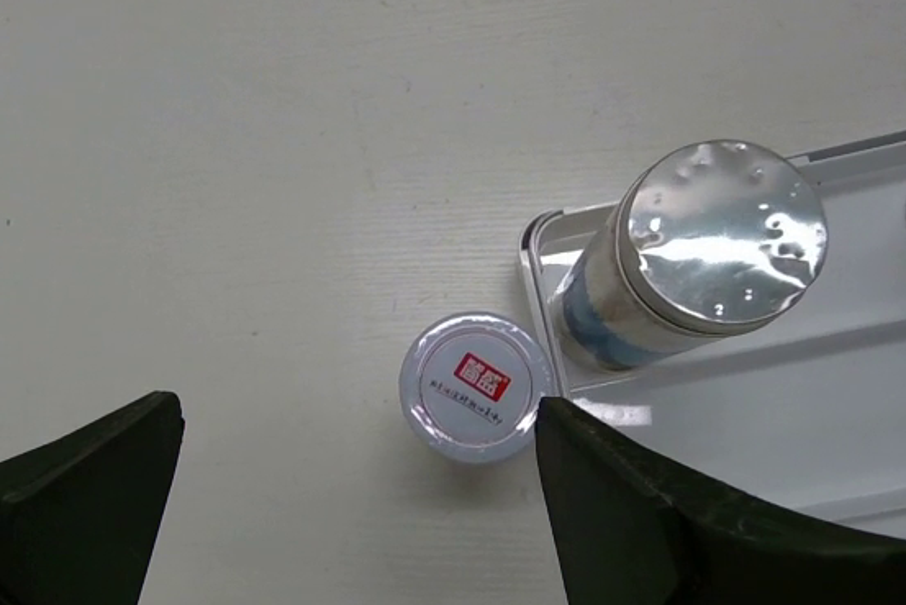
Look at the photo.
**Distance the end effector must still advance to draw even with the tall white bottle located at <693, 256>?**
Looks like 5.6 centimeters.

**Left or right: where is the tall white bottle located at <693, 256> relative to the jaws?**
Right, judging by the image.

